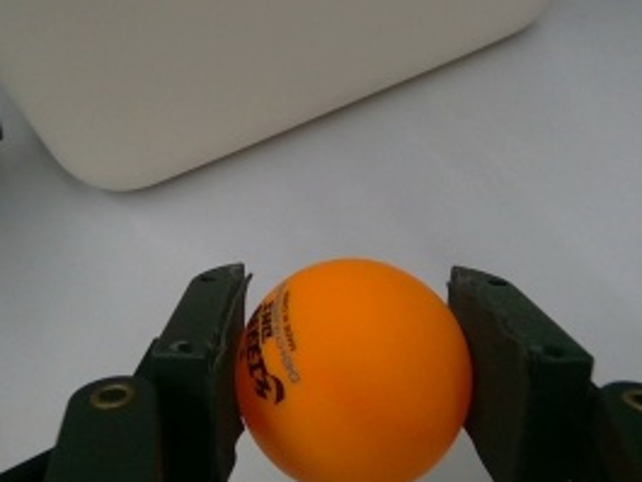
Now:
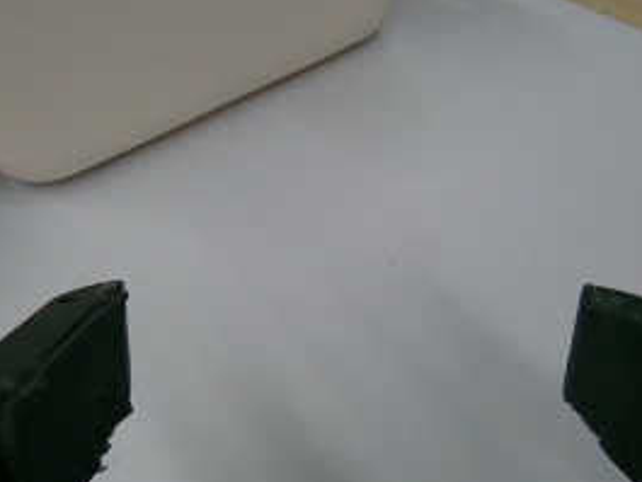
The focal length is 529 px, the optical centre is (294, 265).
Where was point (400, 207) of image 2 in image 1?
[548, 273]
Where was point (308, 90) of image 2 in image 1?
[439, 97]
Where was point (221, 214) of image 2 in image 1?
[320, 255]
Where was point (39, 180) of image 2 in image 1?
[117, 189]
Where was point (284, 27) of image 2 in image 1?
[421, 21]
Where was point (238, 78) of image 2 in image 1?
[357, 81]
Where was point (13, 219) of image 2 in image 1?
[85, 231]
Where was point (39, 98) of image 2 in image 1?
[122, 101]
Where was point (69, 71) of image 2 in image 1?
[157, 71]
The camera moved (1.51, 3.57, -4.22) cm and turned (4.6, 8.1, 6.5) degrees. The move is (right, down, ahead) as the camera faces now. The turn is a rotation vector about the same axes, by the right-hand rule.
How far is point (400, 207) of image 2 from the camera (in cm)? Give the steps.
In image 1: (548, 273)
Lens distortion: small
Without the rotation = (548, 273) rotated by (-4.6, -8.1, -6.5) degrees = (464, 291)
Parallax in y = 291 - 207 = 84 px
Pixels from centre = 291 - 265 = 26 px
Depth = (focal length * move down - pixels from centre * move ahead) / parallax = (529 * 3.57 - 26 * (-4.22)) / 84 = (1888.53 - (-109.72)) / 84 = 1998.25 / 84 = 23.8 cm
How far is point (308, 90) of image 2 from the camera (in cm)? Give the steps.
In image 1: (439, 97)
Lens distortion: small
Without the rotation = (439, 97) rotated by (-4.6, -8.1, -6.5) degrees = (342, 136)
Parallax in y = 136 - 90 = 46 px
Pixels from centre = 136 - 265 = -129 px
Depth = (focal length * move down - pixels from centre * move ahead) / parallax = (529 * 3.57 - (-129) * (-4.22)) / 46 = (1888.53 - 544.38) / 46 = 1344.15 / 46 = 29.2 cm
